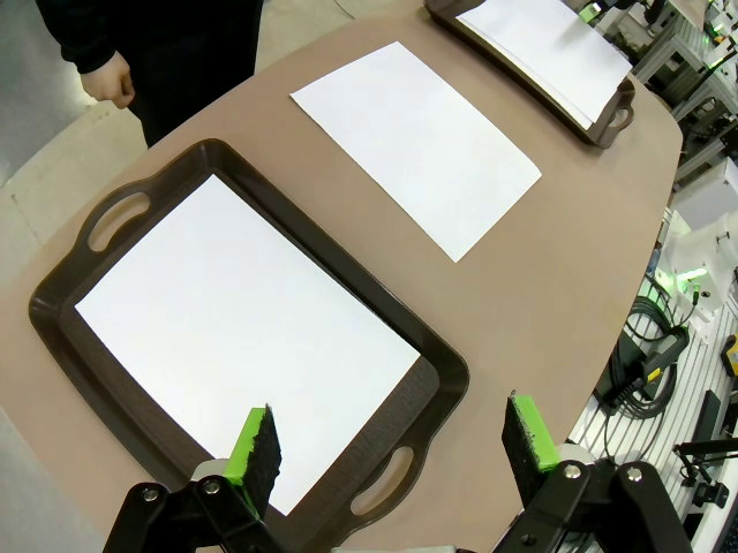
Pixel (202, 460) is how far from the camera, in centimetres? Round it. 34cm.
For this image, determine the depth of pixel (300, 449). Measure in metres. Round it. 0.37m.
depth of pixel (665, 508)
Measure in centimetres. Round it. 7cm.
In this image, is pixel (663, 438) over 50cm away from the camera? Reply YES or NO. YES.
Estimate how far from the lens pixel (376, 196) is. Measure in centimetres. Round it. 48cm.
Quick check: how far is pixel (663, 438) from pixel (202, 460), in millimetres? 840mm.
